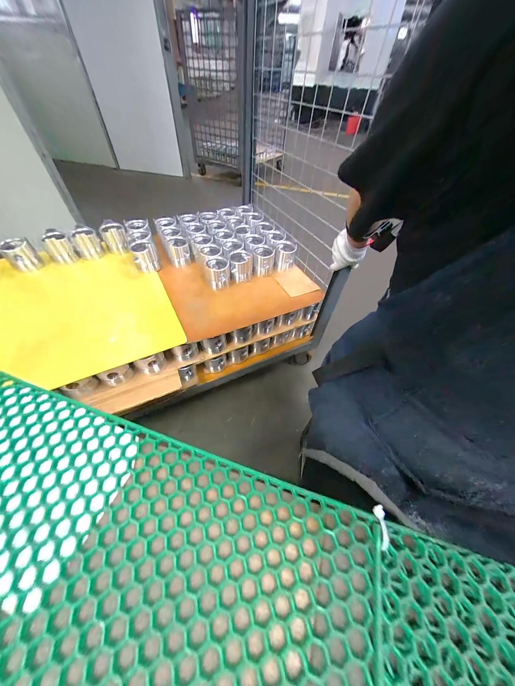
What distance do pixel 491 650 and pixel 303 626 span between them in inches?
3.90

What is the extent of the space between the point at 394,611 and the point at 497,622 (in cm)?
5.8

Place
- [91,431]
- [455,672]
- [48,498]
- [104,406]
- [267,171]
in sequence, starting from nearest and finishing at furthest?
[455,672]
[48,498]
[91,431]
[104,406]
[267,171]

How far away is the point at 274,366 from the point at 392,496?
669 millimetres

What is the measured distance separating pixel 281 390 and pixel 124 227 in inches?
34.18

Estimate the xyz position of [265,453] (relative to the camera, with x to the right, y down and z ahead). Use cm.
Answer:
(3.0, 40.7, 80.8)

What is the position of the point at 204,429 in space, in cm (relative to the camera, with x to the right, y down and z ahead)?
(-19.2, 31.5, 80.2)

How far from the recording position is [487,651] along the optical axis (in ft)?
0.386

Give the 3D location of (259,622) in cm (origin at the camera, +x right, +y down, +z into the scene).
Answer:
(0.1, 15.7, 12.3)

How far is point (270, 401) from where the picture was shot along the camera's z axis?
886mm

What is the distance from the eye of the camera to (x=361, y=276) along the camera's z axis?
26.31 inches

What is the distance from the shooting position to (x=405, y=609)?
12.6 centimetres

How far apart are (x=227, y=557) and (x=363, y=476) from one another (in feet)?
0.736

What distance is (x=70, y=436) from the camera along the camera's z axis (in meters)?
0.179

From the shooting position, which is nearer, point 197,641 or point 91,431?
point 197,641

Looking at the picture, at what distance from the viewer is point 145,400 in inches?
22.84

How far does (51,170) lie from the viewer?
1.249m

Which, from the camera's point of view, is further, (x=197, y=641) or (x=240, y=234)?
(x=240, y=234)

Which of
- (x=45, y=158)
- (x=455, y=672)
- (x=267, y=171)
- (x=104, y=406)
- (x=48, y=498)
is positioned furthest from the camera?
(x=45, y=158)

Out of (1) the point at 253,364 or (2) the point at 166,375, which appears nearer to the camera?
(2) the point at 166,375

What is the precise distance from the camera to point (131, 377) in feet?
2.100

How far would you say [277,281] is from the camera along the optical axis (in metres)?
0.831

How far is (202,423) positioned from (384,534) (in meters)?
0.740
